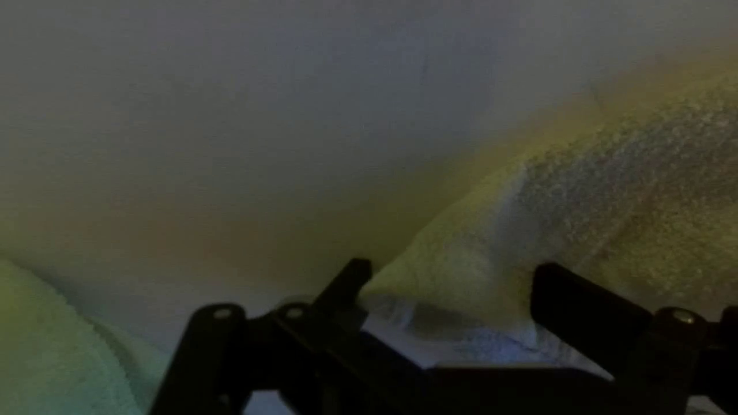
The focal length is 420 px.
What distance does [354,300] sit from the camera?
0.466 ft

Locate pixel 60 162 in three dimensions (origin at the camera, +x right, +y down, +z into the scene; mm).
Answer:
(-106, -16, 145)

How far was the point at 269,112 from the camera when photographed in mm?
139

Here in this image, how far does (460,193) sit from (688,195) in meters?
0.07

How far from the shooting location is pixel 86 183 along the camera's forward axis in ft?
0.48

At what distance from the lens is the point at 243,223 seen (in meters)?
0.15

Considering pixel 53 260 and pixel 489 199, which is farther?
pixel 53 260

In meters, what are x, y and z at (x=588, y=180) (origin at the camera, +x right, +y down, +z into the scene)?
(0.067, -0.009, 0.131)

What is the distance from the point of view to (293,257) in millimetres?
154

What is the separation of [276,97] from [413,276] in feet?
0.24

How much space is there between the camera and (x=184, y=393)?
85mm

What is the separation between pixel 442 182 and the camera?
145mm

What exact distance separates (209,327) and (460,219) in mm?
80

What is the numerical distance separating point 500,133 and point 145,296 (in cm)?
14.2

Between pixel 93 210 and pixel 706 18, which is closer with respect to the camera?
pixel 706 18

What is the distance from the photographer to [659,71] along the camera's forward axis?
0.13m

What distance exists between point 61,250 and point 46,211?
0.01 metres

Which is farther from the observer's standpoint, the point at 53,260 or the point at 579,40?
the point at 53,260

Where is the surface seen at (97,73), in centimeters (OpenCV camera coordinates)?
(-8.8, -4.4, 13.6)

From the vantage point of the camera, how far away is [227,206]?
0.488 ft
